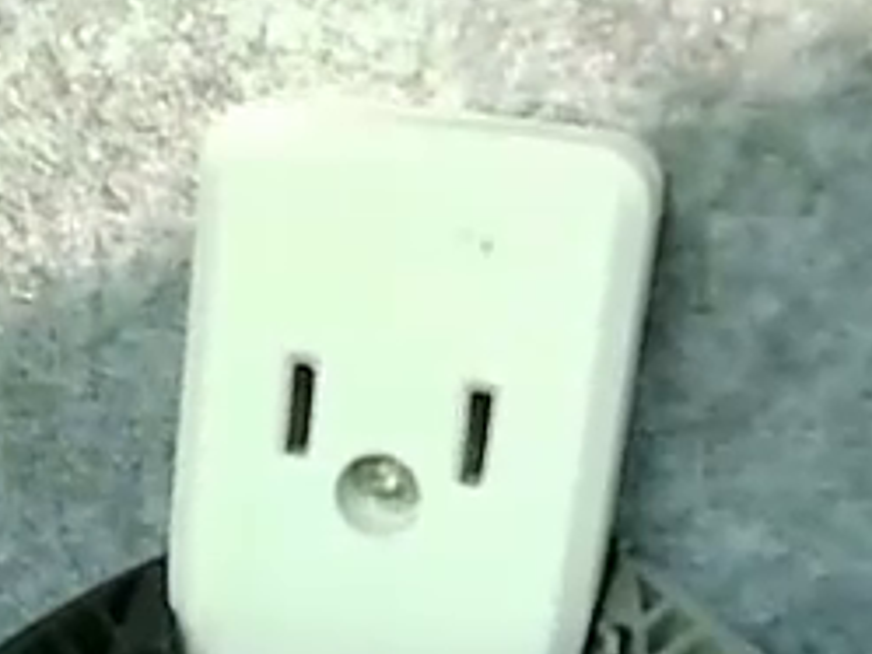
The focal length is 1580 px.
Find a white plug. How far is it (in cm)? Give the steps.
Location: (418, 281)
Edges: (176, 482), (612, 522)
Size in the image = sqrt((612 - 176)^2 + (522 - 482)^2) = 438 px
Real size: about 3.3 cm
Depth = focal length * real size / size in the image = 1580 * 3.3 / 438 = 11.9 cm
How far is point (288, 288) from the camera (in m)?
0.12
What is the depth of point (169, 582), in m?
0.12
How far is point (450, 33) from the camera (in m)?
0.12
